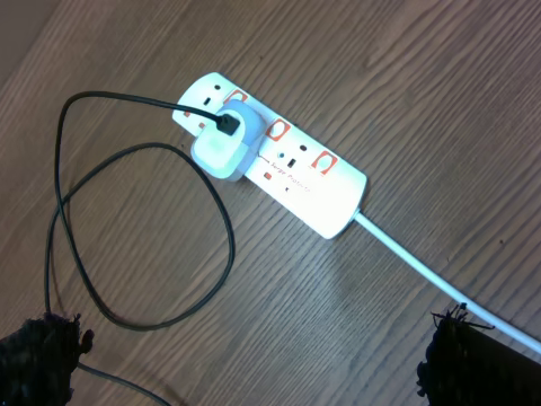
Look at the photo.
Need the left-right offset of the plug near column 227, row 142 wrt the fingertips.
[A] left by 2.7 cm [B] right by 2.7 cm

A

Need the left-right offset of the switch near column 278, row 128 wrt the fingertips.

right by 1.9 cm

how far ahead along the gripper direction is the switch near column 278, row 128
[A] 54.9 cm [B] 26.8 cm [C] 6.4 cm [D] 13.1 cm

B

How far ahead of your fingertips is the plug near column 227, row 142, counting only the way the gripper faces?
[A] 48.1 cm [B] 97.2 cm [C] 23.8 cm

C

